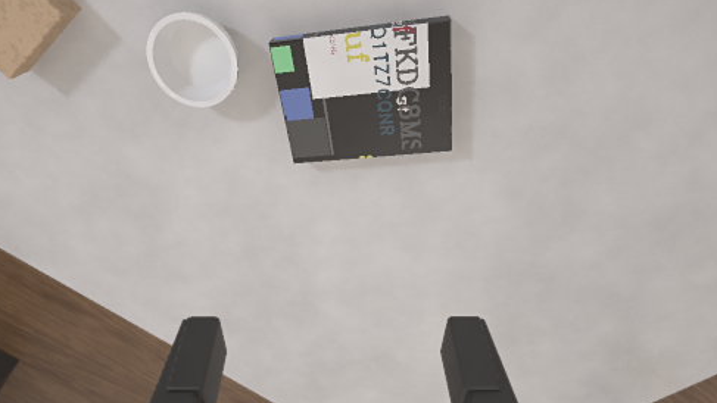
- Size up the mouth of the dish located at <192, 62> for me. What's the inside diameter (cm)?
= 4.6
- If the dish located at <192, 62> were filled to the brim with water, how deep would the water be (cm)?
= 1.4
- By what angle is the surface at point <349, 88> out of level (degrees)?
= 0
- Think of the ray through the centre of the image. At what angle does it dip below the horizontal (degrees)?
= 59
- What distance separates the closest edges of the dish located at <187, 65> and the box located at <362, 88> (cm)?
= 1.9
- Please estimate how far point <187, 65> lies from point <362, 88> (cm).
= 10.8
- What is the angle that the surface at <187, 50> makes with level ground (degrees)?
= 0
